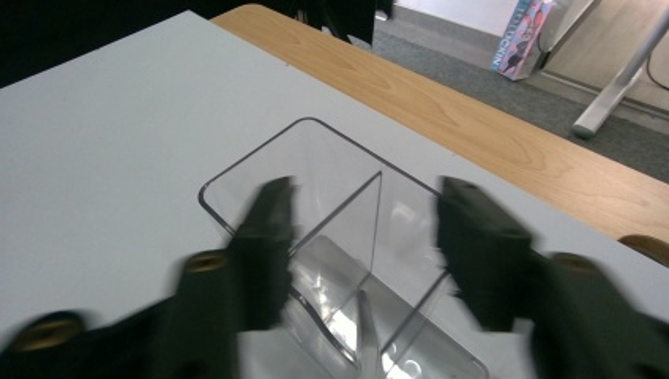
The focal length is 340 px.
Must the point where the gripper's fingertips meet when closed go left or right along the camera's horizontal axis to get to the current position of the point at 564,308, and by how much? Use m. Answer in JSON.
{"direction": "right", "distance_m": 0.030}

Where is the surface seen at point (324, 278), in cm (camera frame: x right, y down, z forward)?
(-0.6, 5.4, 20.7)

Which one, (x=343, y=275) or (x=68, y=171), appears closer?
(x=343, y=275)

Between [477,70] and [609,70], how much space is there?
1.796ft

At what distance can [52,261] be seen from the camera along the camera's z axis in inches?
8.97

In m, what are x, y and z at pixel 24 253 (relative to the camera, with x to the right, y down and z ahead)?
(-0.211, 0.044, 0.232)

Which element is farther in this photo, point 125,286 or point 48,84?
point 48,84

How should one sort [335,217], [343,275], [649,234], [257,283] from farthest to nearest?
[649,234]
[343,275]
[335,217]
[257,283]

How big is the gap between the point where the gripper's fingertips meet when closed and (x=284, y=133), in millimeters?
55

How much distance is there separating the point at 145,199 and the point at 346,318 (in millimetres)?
174

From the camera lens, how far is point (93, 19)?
0.982 meters

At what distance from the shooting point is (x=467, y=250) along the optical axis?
0.081 m

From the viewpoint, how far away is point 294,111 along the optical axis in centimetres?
31.4

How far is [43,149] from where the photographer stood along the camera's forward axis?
0.296 m

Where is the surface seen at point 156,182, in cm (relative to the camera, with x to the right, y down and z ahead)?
(-13.8, -0.5, 26.7)

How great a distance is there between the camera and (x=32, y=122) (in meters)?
0.319

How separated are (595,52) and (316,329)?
1.984 m

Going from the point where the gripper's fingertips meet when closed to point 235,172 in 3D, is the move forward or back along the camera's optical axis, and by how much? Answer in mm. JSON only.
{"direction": "forward", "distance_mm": 25}

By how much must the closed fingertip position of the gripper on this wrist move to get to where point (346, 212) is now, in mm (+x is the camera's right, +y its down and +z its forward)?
(-4, 2, 21)

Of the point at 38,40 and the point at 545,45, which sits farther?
the point at 545,45

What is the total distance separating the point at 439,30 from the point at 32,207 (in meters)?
1.847

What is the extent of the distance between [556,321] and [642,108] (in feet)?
5.693

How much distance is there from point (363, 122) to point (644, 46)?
1540mm

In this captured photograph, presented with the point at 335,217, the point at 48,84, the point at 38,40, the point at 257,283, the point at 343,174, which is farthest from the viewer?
the point at 38,40

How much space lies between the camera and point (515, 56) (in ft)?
4.563

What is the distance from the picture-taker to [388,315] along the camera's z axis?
19.3 cm

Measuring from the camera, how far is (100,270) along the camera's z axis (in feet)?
0.728
